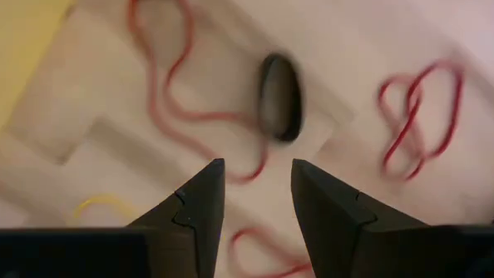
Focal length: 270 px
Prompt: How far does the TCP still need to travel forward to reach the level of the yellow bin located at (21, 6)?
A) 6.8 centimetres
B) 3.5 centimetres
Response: A

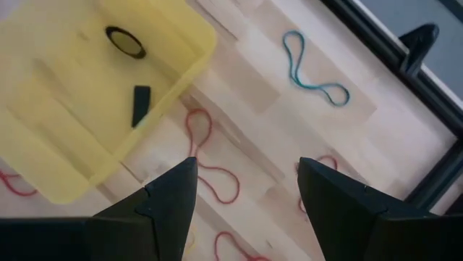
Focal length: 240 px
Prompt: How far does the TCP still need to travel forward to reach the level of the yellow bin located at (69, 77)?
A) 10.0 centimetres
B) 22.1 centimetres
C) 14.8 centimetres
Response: B

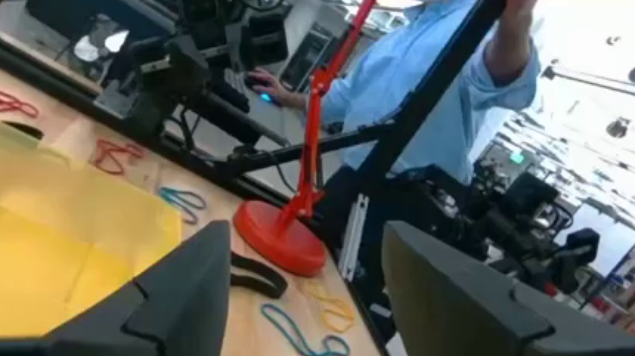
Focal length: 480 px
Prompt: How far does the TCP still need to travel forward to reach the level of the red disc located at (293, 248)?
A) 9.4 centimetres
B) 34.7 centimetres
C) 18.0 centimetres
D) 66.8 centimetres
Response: B

